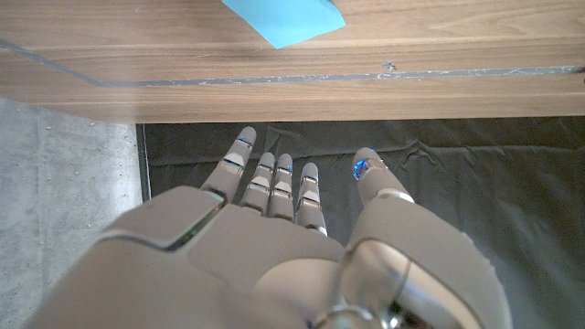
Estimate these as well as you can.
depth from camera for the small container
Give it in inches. No small container visible
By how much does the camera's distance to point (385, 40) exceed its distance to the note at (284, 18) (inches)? 1.7
